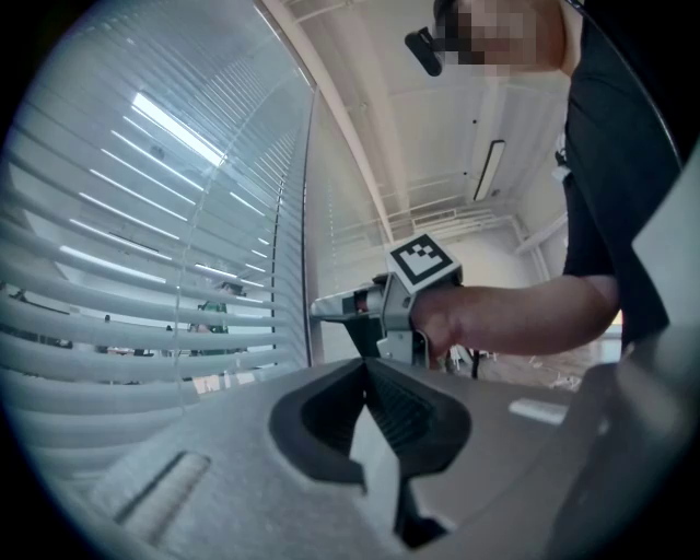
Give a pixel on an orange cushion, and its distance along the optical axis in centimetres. The camera can't see the orange cushion from here.
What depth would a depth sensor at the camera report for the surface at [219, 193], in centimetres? about 16 cm
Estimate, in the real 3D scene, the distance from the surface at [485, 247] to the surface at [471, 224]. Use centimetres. about 58 cm
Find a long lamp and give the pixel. [489, 171]
